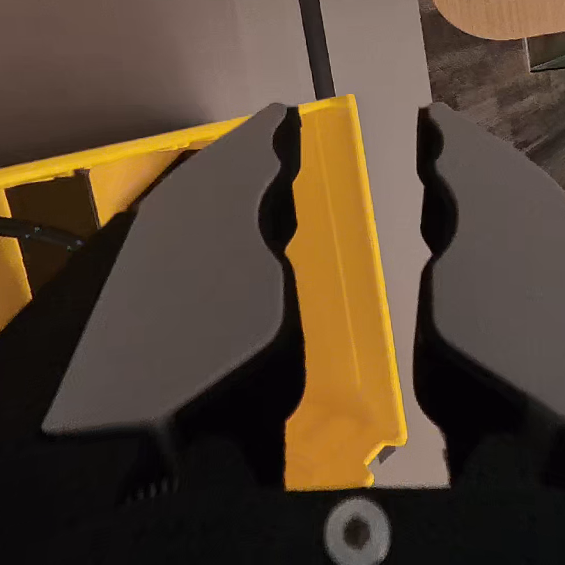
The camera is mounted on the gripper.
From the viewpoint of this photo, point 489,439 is 6.4 centimetres away.
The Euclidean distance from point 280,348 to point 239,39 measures 33.1 centimetres.
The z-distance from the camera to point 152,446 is 7.2 centimetres.
